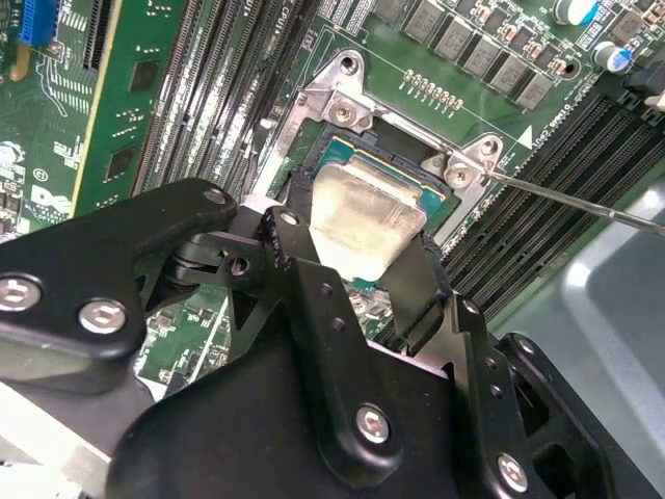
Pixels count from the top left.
[INFO] the cpu at <364, 218> / the locking lever at <582, 203> distance: 3.3 inches
[INFO] measured depth of the cpu at <364, 218>: 5.8 inches
[INFO] lens-to-locking lever at <582, 203> distance: 6.0 inches
[INFO] measured distance the point at <63, 363> to the point at <198, 332>: 5.9 inches
[INFO] distance the point at <441, 382> to the point at <554, 51>: 4.2 inches
[INFO] the point at <198, 332> depth (from camera): 7.9 inches
